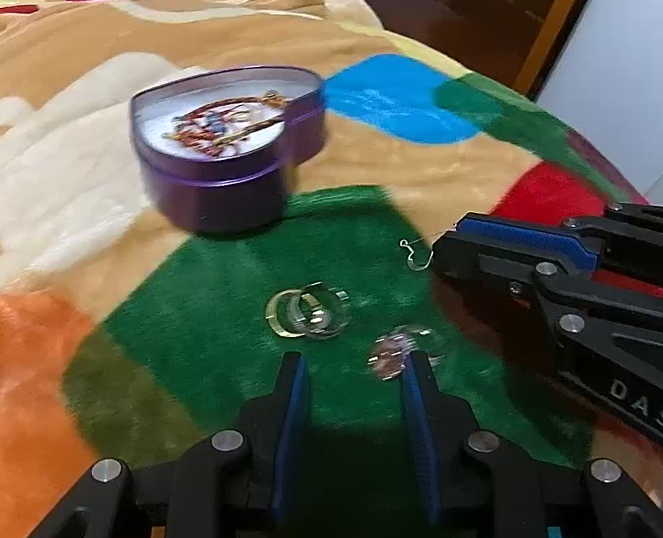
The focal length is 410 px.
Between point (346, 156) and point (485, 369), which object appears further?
point (346, 156)

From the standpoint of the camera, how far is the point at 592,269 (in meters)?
0.12

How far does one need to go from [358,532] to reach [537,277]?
9.5cm

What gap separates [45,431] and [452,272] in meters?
0.15

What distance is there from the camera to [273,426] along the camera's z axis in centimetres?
8.6

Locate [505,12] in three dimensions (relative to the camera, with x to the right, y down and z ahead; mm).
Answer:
(796, -1206, 1507)

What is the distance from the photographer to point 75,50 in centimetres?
21.8

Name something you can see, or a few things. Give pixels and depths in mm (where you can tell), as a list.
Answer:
- purple heart-shaped tin (231,180): 145 mm
- pink stone (397,352)

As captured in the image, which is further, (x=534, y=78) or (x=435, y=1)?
(x=435, y=1)

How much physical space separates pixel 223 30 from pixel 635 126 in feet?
3.55

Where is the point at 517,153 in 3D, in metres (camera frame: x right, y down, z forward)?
(0.108, -0.068, 0.214)

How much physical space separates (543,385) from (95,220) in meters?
0.20

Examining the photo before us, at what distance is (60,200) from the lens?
17.2 centimetres

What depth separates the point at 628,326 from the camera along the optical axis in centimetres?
8.6

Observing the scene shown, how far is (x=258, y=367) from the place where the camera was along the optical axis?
0.447 feet

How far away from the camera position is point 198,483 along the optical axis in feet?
0.22

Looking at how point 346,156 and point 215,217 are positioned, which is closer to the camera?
point 215,217

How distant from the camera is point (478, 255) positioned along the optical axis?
138 mm
